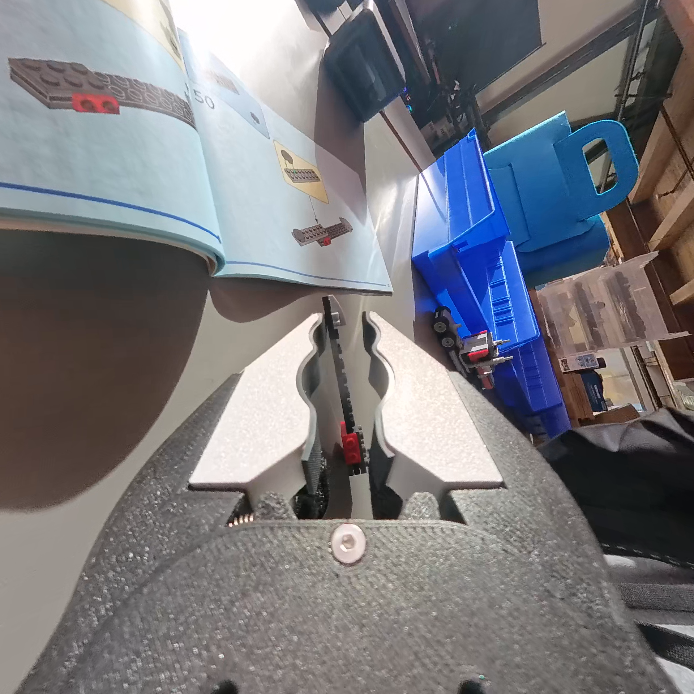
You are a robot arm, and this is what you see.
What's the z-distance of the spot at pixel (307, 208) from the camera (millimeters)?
Somewhere near 205 millimeters.
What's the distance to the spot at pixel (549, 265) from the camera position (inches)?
Depth: 26 inches.
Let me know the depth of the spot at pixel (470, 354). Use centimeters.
Roughly 36 centimeters.
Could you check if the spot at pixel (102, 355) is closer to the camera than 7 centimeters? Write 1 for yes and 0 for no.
0
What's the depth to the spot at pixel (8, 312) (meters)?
Its depth is about 0.08 meters.
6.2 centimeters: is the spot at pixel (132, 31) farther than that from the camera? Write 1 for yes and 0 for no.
1
